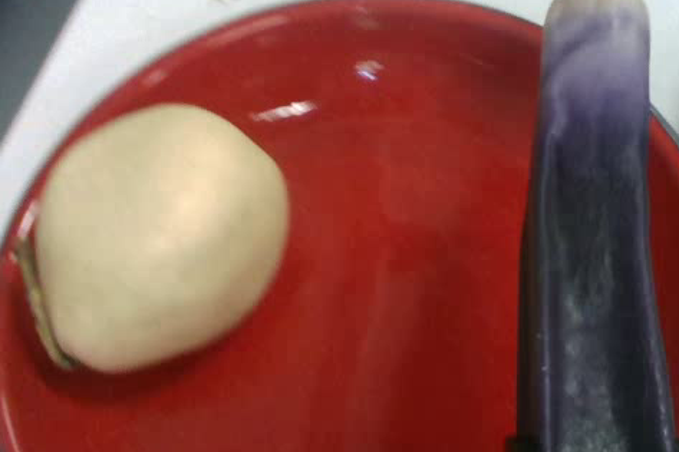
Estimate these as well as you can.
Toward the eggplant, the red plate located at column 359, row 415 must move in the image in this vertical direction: up.
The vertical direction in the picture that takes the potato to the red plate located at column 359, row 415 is down.
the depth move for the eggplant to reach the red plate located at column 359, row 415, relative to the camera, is farther
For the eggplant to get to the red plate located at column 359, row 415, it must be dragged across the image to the left.
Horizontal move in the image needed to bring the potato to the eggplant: right.
